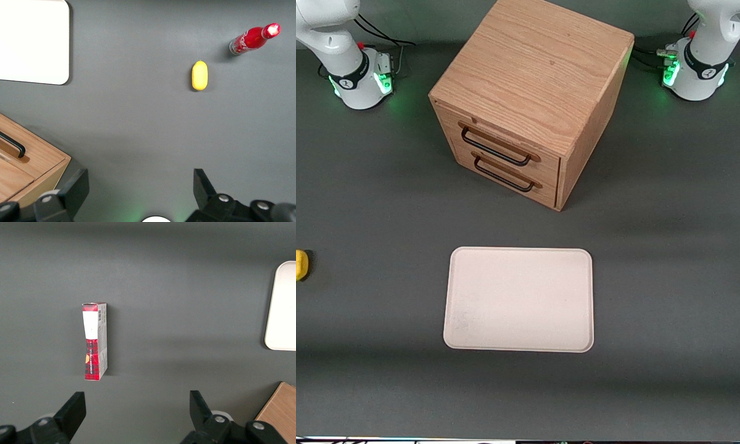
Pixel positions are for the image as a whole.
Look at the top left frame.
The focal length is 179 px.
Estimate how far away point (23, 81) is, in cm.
59.4
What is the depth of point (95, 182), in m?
0.643
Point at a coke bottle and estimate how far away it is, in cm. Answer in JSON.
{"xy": [251, 40], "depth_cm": 41.4}
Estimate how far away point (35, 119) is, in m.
0.616
